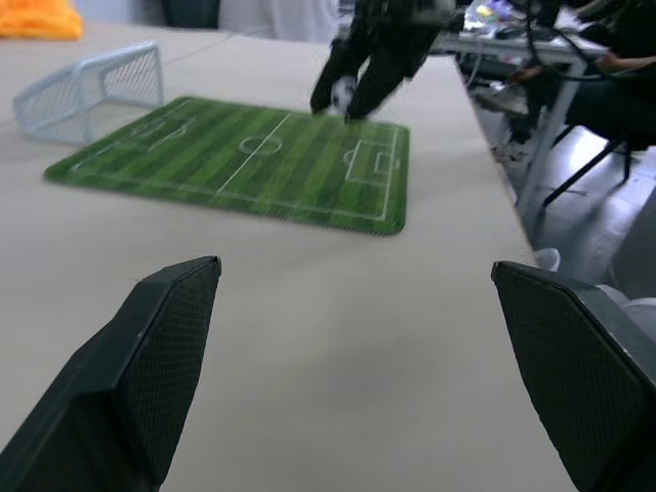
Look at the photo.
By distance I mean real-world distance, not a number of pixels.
how far pixel <57, 129> from pixel <234, 19>
=> 92.1 cm
how far pixel <123, 157> from pixel <97, 136>
=> 4.7 cm
how far pixel <408, 50> from pixel <494, 278>
=> 20.3 cm
